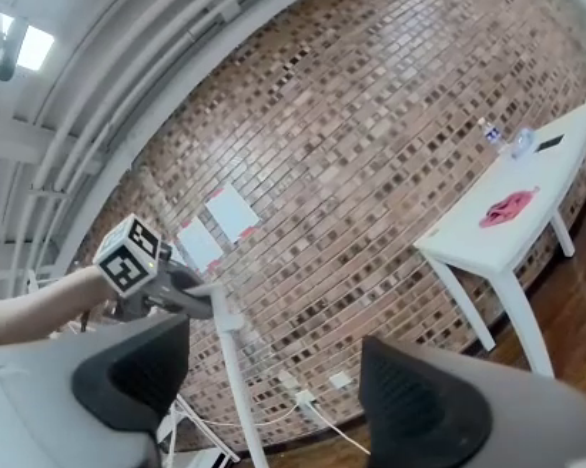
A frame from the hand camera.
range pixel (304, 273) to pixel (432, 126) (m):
1.009
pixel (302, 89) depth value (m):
1.054
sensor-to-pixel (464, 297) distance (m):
0.891
